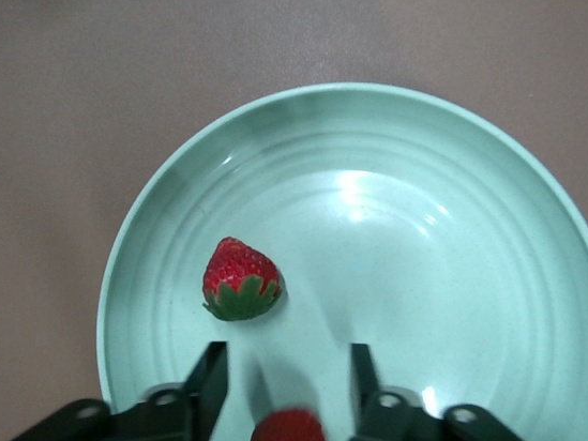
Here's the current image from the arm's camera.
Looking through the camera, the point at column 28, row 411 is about 20.8 cm away.
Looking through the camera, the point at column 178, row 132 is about 20.1 cm away.
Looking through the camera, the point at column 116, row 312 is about 17.8 cm away.
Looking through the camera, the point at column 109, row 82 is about 20.9 cm away.
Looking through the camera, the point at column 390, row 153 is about 17.1 cm away.
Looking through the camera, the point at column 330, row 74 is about 18.9 cm away.
